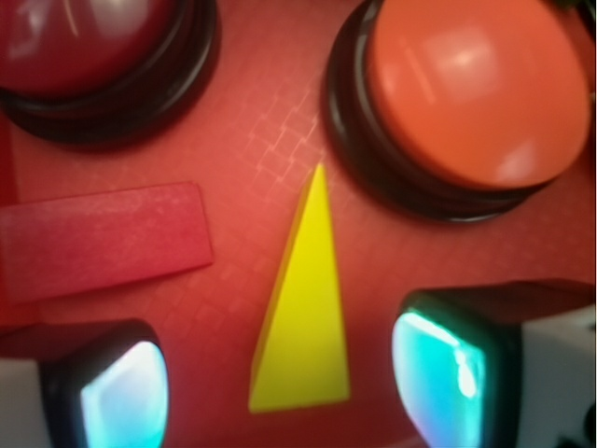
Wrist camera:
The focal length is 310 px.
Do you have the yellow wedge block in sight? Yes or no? yes
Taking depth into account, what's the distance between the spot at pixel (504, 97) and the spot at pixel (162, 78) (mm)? 97 millimetres
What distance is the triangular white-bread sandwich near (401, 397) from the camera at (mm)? no triangular white-bread sandwich in view
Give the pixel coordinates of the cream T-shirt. not in this picture
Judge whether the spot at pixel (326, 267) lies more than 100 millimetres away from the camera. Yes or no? no
